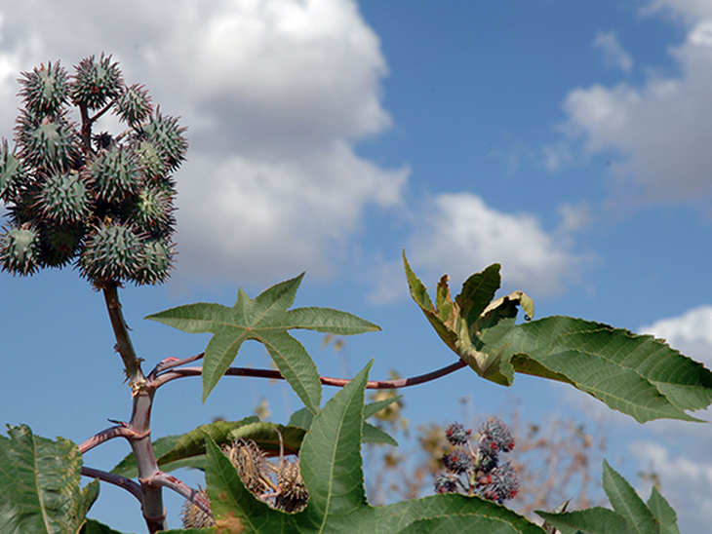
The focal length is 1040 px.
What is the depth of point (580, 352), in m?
0.418
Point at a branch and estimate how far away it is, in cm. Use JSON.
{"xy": [324, 378], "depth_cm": 43.1}
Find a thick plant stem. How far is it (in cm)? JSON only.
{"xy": [138, 415], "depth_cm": 42.8}
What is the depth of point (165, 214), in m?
0.456
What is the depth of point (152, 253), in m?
0.443
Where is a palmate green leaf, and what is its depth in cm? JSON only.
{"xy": [265, 331], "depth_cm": 41.5}
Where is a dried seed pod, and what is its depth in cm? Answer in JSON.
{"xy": [251, 465], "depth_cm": 41.4}
